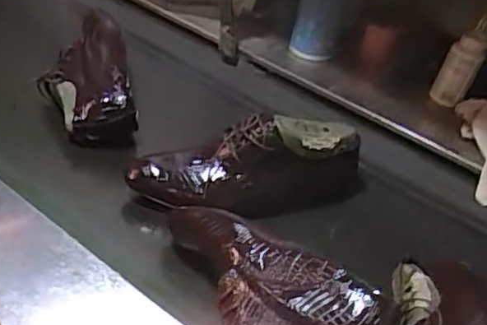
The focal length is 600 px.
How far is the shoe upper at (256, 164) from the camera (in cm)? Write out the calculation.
Edges: (136, 192), (359, 137)
Physical size ≈ 27.8 cm
Size in the image = √((359 - 136)² + (192 - 137)²) = 230 px
Distance = focal length × physical size / size in the image = 600 × 27.8 / 230 = 72.5 cm
